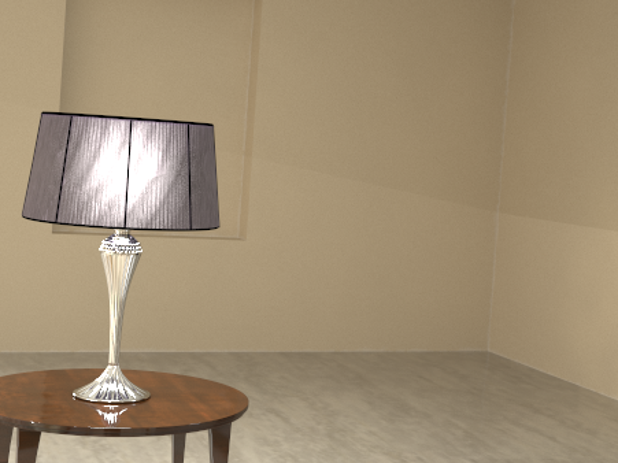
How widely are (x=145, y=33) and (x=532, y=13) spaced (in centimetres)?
218

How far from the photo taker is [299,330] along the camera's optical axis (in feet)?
22.2

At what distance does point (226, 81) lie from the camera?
6.65 m

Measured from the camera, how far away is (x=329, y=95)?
671 centimetres

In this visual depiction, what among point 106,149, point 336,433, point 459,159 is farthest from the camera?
point 459,159

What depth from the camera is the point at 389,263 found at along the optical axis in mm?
6927

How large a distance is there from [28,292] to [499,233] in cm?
270

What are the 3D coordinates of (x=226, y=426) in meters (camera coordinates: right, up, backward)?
(-0.19, -0.46, -2.91)

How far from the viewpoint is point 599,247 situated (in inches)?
241

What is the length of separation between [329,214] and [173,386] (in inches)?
144

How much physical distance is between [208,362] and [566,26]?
262 centimetres

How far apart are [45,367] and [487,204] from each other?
8.92 ft

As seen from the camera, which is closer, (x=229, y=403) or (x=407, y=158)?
(x=229, y=403)

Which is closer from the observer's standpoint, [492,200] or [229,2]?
[229,2]

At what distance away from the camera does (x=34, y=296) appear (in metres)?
6.26

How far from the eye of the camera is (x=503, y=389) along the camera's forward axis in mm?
6040

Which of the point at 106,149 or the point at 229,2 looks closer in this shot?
the point at 106,149

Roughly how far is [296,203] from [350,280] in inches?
21.4

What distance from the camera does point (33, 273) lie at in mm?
6250

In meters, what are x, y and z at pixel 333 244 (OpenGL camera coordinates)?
(0.14, -0.07, -6.80)

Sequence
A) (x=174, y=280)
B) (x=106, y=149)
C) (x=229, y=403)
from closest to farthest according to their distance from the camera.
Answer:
(x=106, y=149), (x=229, y=403), (x=174, y=280)

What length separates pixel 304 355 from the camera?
6673 mm

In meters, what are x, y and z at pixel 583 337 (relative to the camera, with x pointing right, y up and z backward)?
(1.42, -0.55, -6.25)
